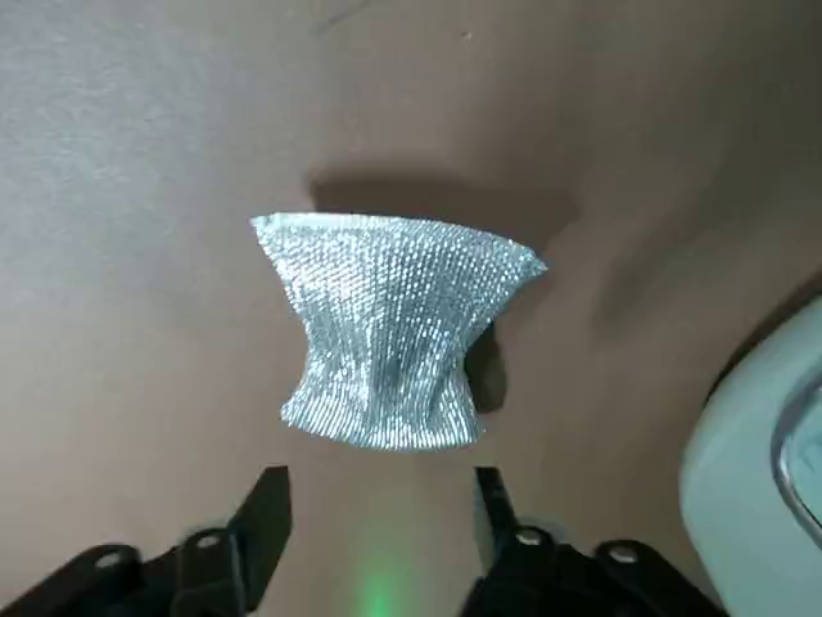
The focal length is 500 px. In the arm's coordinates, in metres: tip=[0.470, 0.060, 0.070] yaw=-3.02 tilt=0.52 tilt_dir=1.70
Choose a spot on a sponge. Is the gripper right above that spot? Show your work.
Sponge: pixel (393, 330)
Where the gripper would land: (388, 423)
Gap right in the picture ≈ 0.002 m
Gap up in the picture ≈ 0.036 m
Picture right, in the arm's axes = (cos(yaw), sin(yaw)) = (cos(-3.02), sin(-3.02)) = (-0.993, -0.121)
Picture up, in the arm's axes = (-sin(yaw), cos(yaw)) = (0.121, -0.993)
Move = gap right · picture right + gap up · picture up = 0.002 · (-0.993, -0.121) + 0.036 · (0.121, -0.993) = (0.002, -0.036) m
Goal = tip + move = (0.470, 0.060) + (0.002, -0.036) = (0.472, 0.024) m
Distance to move = √(0.002² + (-0.036)²) = 0.036 m
Lined up (within 0.02 m)? 0.036 ≥ 0.02, so no
